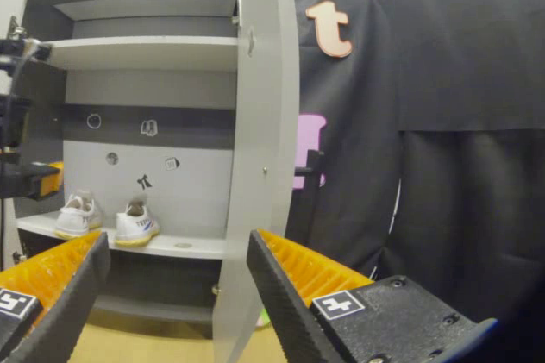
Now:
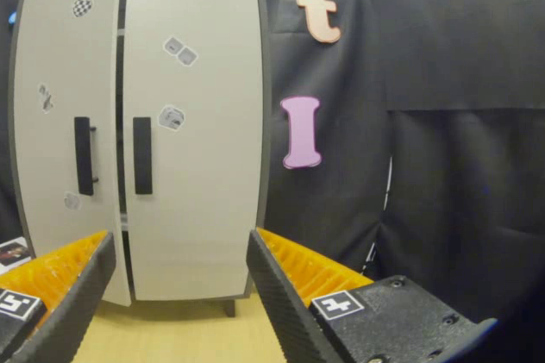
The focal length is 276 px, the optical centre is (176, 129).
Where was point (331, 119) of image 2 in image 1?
[338, 139]
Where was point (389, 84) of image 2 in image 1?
[400, 101]
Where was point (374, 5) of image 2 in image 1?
[388, 18]
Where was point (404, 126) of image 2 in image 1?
[415, 147]
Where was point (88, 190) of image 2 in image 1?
moved
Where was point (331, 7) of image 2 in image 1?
[342, 19]
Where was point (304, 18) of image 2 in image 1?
[314, 30]
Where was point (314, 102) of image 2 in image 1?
[320, 120]
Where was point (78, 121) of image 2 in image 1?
moved
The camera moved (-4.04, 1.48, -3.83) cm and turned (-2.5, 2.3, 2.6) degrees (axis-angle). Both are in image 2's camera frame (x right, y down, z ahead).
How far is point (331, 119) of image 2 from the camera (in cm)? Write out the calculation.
Match in image 1: (338, 139)
Lens distortion: too large to triangulate
Depth ~ 93.7 cm
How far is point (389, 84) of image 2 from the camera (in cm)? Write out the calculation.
Match in image 1: (400, 101)
Lens distortion: too large to triangulate
Depth ~ 89.3 cm
